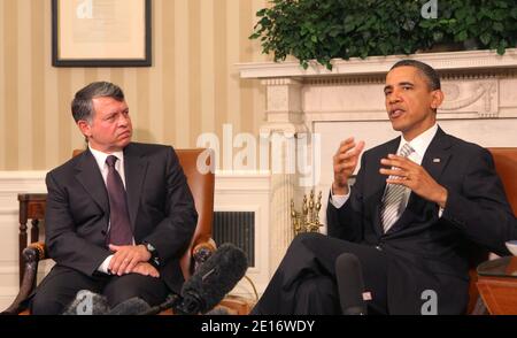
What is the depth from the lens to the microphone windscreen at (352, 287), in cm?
162.2
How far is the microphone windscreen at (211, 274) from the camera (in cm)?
155.5
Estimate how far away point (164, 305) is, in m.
1.56
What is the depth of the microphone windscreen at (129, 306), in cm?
143.1
